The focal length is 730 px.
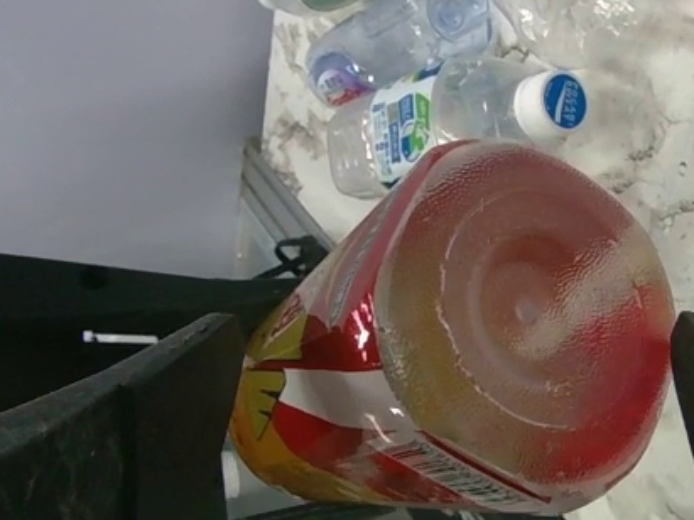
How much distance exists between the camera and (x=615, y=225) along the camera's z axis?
0.149 m

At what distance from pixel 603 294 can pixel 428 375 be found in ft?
0.138

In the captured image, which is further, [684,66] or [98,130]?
[98,130]

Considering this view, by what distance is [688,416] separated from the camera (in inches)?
5.14

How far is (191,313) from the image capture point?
249mm

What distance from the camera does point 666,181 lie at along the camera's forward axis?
30.3 centimetres

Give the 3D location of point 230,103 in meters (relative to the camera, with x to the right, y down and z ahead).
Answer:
(-0.118, -0.164, 0.796)

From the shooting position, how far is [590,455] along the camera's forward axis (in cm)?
13.4

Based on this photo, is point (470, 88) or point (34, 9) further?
point (34, 9)

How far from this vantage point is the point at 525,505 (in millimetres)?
136

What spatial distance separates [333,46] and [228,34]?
309 millimetres

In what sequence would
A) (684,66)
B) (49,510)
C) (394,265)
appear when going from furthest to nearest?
(684,66) > (394,265) > (49,510)

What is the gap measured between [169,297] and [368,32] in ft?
0.851

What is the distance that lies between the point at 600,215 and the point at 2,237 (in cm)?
73.6

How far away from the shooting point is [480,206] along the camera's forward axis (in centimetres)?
14.0

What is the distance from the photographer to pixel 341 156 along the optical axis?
1.494 ft

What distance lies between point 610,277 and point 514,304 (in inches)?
0.89

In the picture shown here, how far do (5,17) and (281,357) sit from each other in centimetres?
62.9

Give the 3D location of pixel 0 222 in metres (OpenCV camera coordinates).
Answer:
(-0.325, -0.038, 0.771)

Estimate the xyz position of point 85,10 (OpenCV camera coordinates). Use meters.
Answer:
(-0.231, -0.225, 0.704)

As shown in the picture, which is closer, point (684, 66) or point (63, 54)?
point (684, 66)

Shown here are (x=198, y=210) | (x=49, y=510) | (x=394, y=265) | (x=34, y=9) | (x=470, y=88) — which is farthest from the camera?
(x=198, y=210)

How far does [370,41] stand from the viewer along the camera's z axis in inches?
17.50
